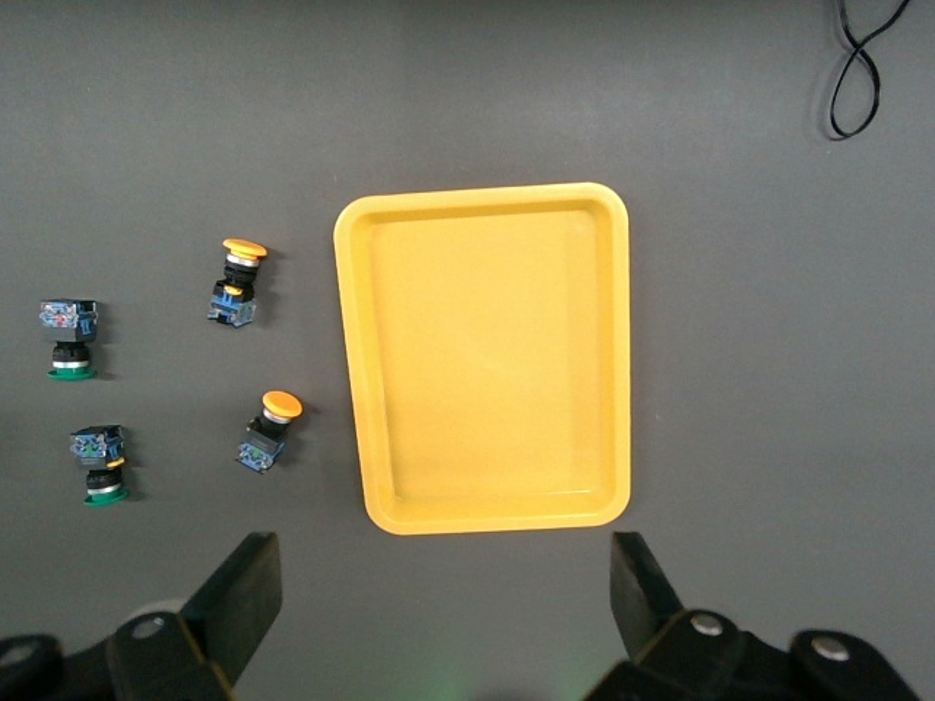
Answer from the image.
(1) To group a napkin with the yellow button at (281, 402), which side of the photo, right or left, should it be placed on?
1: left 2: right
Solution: 1
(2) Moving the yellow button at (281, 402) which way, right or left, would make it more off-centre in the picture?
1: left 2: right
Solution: 1
